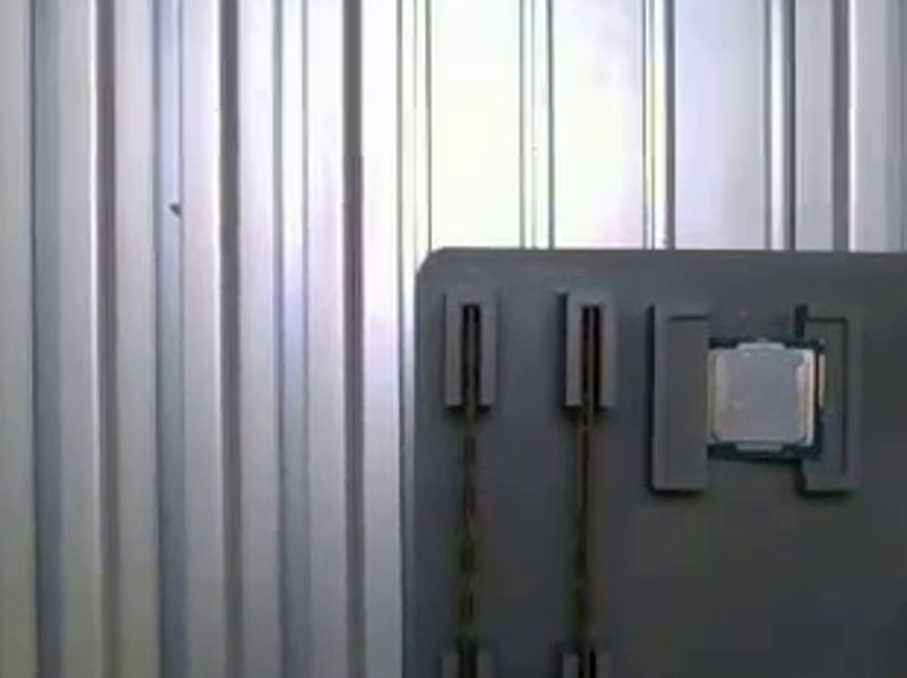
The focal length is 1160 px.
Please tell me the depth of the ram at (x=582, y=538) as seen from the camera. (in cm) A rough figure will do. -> It's roughly 36 centimeters from the lens.
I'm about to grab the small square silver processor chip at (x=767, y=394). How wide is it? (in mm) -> Somewhere near 34 millimeters.
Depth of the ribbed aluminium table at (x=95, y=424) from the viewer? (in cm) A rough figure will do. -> Approximately 37 centimeters.
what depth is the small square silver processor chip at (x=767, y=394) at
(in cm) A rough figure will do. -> I'd say 36 centimeters.
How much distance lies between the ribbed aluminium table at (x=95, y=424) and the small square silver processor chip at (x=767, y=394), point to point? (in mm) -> About 212 millimeters.
